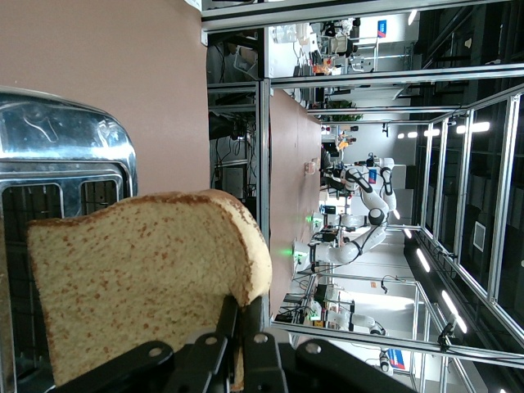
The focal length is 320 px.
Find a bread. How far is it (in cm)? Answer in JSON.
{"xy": [139, 273], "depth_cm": 15.7}
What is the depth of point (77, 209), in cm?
22.0
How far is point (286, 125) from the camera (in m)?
1.712
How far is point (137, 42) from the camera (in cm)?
53.1
